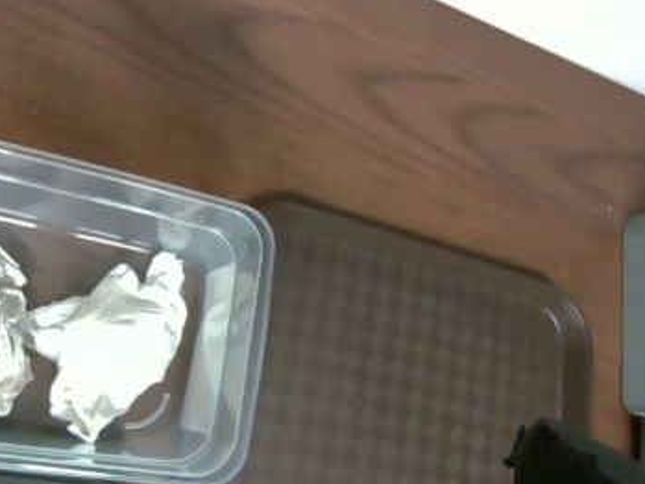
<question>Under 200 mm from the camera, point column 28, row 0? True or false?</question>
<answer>false</answer>
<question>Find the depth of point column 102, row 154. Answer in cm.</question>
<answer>around 36.5 cm</answer>
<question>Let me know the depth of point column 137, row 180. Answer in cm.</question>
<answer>around 26.9 cm</answer>
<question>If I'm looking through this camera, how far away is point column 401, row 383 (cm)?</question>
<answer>around 42.5 cm</answer>
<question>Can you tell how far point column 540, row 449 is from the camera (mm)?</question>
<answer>around 96 mm</answer>
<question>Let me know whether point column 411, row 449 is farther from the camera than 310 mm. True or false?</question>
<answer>true</answer>
